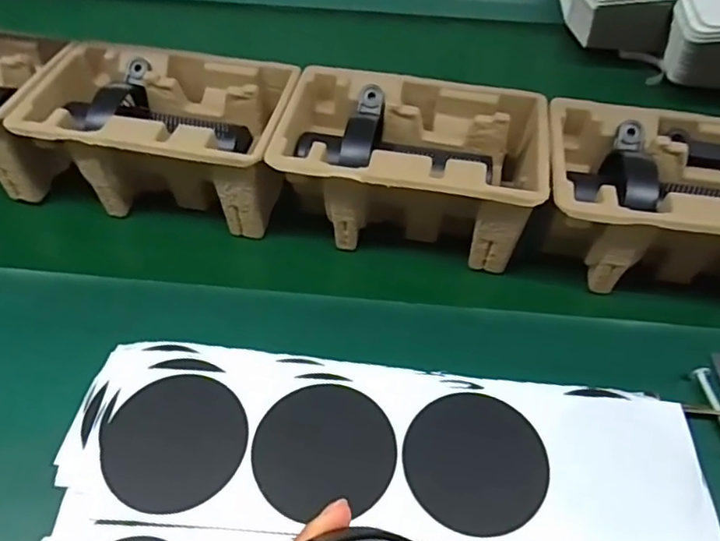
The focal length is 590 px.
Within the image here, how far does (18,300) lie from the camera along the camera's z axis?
507mm

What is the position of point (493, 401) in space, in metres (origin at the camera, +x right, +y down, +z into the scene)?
(0.096, 0.094, 0.424)

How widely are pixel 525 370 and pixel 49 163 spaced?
474 millimetres

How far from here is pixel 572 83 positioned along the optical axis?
2.598 feet

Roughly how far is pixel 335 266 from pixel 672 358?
0.302 m

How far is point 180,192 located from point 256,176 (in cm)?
10.5

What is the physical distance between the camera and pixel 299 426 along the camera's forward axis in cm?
40.5

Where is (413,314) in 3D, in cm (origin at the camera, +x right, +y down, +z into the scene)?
(4.6, 3.8, 50.8)

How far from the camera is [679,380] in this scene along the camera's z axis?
1.511 ft

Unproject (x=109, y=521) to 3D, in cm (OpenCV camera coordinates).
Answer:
(-15.8, 15.8, 37.3)

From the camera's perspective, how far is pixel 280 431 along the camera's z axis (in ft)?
1.318

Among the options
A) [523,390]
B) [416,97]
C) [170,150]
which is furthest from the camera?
[416,97]

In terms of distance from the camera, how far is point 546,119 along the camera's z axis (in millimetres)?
510

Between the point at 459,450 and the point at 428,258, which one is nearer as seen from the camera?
the point at 459,450

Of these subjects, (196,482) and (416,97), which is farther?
(416,97)

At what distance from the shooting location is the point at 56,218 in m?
0.617

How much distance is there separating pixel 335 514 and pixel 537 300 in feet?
1.234

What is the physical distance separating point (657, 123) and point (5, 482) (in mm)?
583

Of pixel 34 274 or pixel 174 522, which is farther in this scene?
pixel 34 274

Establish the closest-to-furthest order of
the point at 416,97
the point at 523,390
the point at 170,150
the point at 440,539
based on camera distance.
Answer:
the point at 440,539 < the point at 523,390 < the point at 170,150 < the point at 416,97

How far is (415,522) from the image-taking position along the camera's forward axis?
36.9cm

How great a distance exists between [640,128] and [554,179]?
110 mm

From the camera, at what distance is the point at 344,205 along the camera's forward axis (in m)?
0.507
